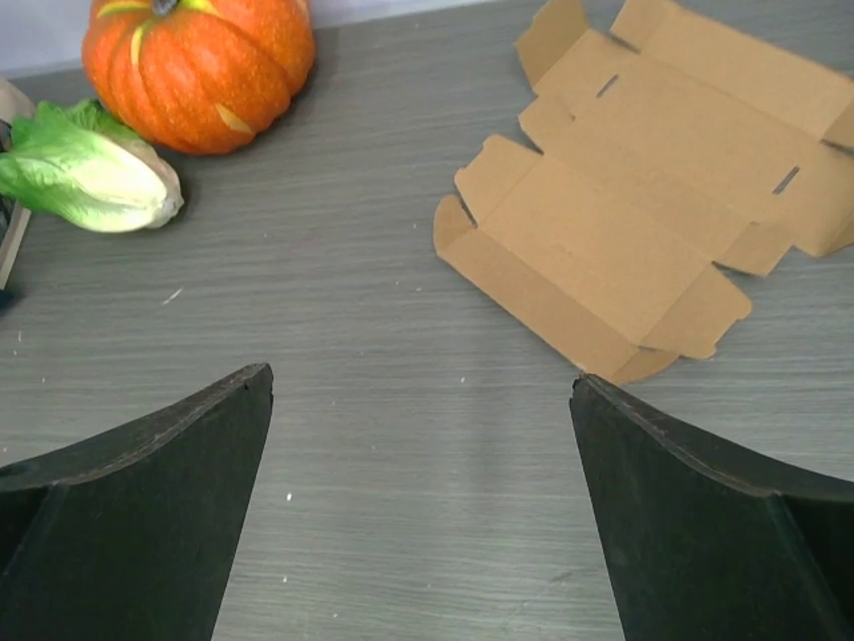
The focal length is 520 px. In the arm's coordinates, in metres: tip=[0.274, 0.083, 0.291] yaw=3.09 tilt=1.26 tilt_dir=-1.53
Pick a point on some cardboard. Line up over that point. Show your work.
Cardboard: pixel (689, 139)
Going straight down, the gripper lands at: (514, 471)
Gap right in the image ≈ 0.165 m
Gap up in the image ≈ 0.273 m
Image right, in the arm's axes = (cos(yaw), sin(yaw)) = (cos(3.09), sin(3.09)) = (-0.999, 0.052)
Image up, in the arm's axes = (-sin(yaw), cos(yaw)) = (-0.052, -0.999)
Move = gap right * image right + gap up * image up = 0.165 * (-0.999, 0.052) + 0.273 * (-0.052, -0.999) = (-0.179, -0.264) m
New position = tip + move = (0.274, 0.083) + (-0.179, -0.264) = (0.095, -0.181) m
Length of the move = sqrt((-0.179)^2 + (-0.264)^2) = 0.319 m
Lined up already (within 0.02 m)? 0.319 >= 0.02, so no
